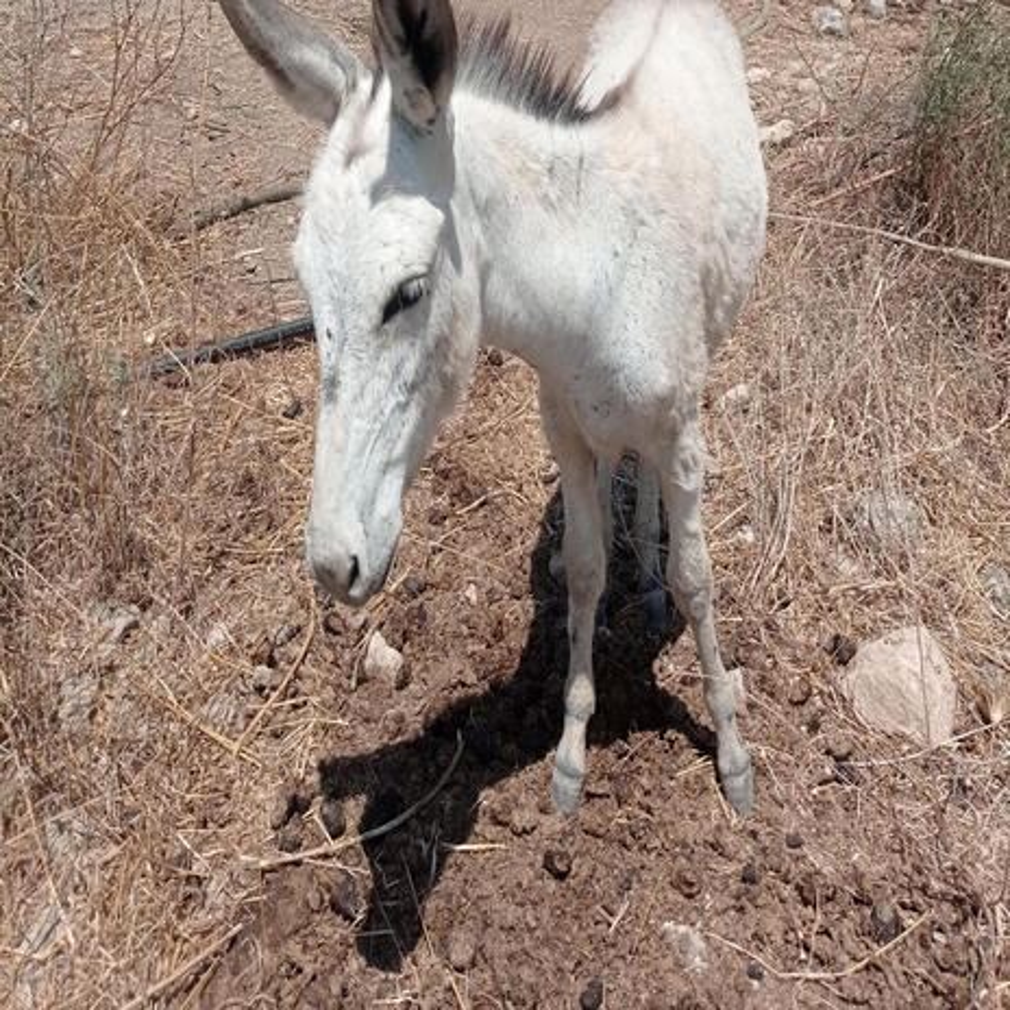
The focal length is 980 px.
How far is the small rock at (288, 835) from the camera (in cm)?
242.2
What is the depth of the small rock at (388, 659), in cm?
272.5
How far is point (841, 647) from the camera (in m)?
2.734
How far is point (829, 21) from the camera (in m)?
5.164
